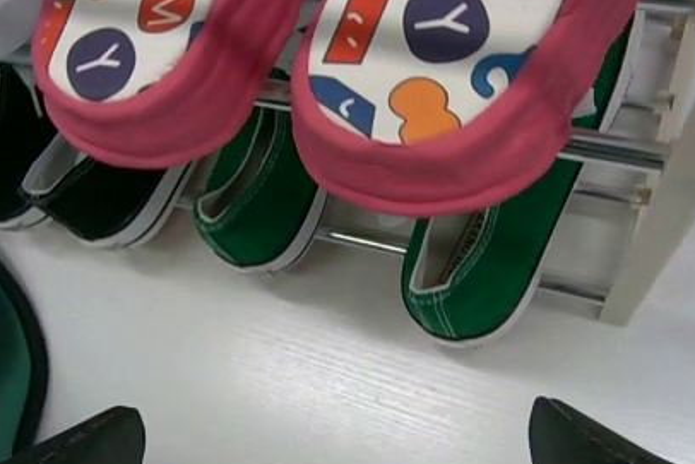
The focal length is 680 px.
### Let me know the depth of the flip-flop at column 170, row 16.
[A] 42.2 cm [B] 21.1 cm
[B]

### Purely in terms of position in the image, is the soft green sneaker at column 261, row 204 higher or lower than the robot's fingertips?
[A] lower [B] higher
[B]

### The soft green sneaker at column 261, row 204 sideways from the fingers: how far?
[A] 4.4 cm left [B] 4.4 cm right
[A]

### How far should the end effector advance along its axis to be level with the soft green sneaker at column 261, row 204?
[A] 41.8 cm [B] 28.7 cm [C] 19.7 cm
[C]

